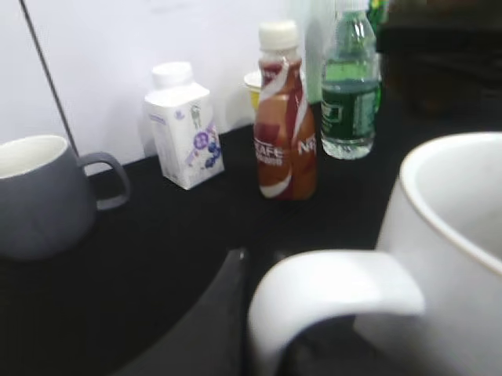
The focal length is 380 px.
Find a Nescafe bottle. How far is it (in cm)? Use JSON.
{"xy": [285, 128], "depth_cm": 33.4}
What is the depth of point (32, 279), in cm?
31.0
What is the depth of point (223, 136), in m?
0.527
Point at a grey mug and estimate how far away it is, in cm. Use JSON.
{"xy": [49, 205], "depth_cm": 31.5}
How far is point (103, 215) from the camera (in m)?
0.382
